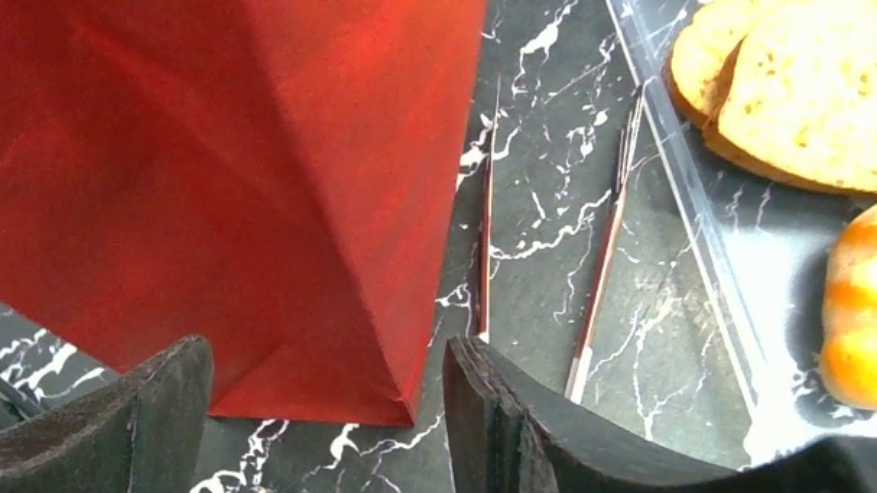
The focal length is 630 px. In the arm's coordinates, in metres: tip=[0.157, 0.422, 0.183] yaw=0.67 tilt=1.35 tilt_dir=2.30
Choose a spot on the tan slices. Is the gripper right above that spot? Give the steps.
Tan slices: pixel (824, 83)
Where the gripper would land: (422, 466)
Offset right in the image ≈ 0.200 m
Offset up in the image ≈ 0.151 m
Image right, in the arm's axes = (cos(yaw), sin(yaw)) = (cos(0.67), sin(0.67)) = (0.784, 0.621)
Image up, in the arm's axes = (-sin(yaw), cos(yaw)) = (-0.621, 0.784)
Move = offset right * image right + offset up * image up = 0.200 * (0.784, 0.621) + 0.151 * (-0.621, 0.784) = (0.063, 0.243) m
Goal = tip + move = (0.157, 0.422) + (0.063, 0.243) = (0.220, 0.665) m
Distance to move = sqrt(0.063^2 + 0.243^2) = 0.251 m
Lined up (within 0.02 m)? 0.251 >= 0.02, so no
